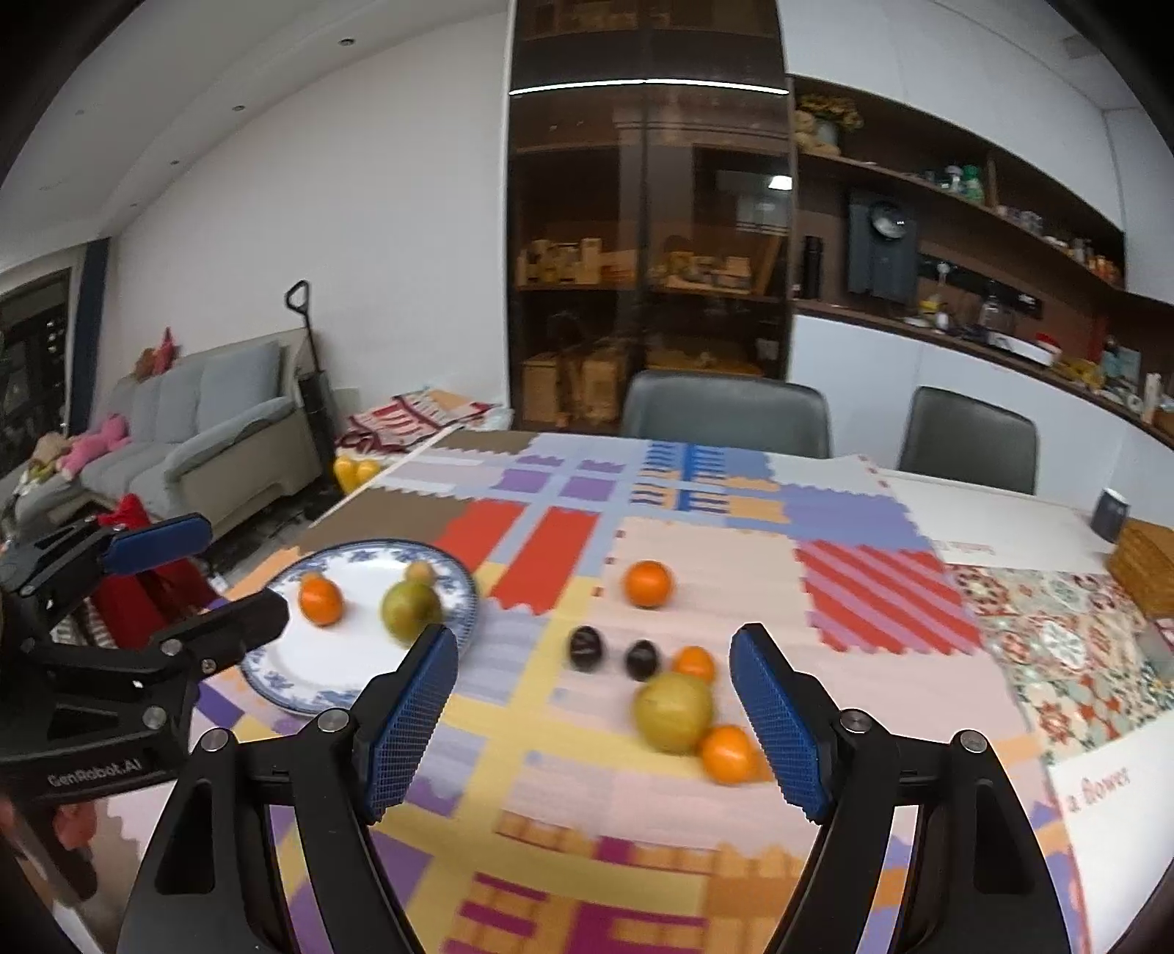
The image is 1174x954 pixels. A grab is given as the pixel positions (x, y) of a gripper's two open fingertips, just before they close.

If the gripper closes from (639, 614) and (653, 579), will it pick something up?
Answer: Yes

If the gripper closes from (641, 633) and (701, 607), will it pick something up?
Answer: No

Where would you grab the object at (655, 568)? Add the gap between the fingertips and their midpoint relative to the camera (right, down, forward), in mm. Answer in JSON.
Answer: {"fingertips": [[600, 605], [685, 582]], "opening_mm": 79, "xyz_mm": [41, 72, 368]}

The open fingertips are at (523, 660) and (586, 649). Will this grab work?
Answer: No

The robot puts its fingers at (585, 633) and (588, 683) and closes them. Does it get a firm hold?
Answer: Yes

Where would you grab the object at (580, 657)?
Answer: [[553, 656], [616, 656]]

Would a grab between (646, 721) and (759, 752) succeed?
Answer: No

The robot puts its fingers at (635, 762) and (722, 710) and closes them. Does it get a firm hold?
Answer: Yes

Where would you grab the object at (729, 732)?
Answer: [[617, 733], [761, 740]]

